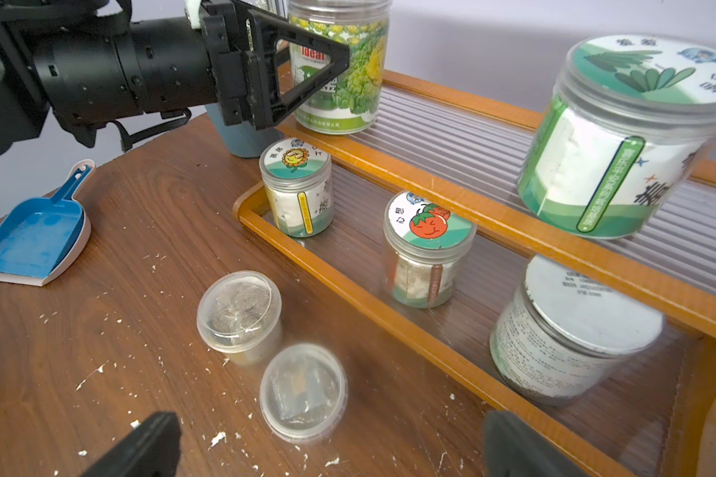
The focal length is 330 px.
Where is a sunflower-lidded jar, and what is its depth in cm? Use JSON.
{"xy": [295, 195], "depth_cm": 38.9}
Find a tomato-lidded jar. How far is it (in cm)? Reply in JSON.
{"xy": [426, 252], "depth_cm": 30.0}
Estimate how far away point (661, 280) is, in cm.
19.1
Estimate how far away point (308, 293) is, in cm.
40.4
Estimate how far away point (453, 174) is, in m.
0.28
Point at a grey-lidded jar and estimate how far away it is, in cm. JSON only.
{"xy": [572, 339], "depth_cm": 21.9}
